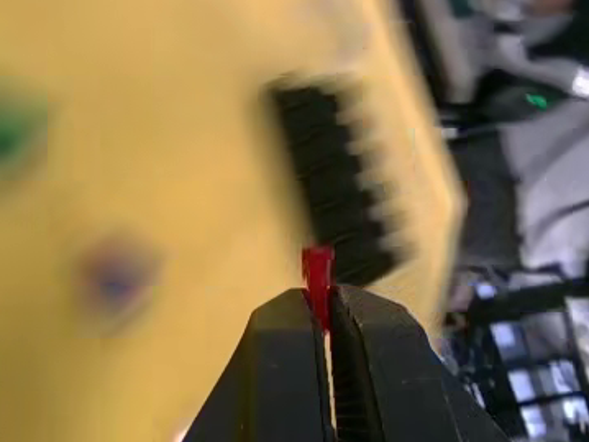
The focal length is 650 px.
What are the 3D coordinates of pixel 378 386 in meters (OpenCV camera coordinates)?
(0.009, 0.018, 0.069)

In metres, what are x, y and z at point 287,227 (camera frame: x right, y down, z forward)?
(-0.003, 0.003, 0.287)

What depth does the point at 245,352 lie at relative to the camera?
0.075 m

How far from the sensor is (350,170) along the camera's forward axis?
29.7cm

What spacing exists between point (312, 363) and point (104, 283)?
0.108 metres

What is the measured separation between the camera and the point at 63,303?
0.153m

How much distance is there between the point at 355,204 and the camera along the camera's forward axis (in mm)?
294

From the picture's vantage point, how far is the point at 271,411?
0.216ft

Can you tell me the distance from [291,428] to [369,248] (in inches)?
9.03

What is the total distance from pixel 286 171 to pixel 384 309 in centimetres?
21.2

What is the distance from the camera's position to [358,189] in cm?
29.6

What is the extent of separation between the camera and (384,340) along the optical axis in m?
0.076

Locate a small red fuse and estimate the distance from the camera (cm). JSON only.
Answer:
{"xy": [315, 271], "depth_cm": 9.8}

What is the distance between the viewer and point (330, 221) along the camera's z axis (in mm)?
292
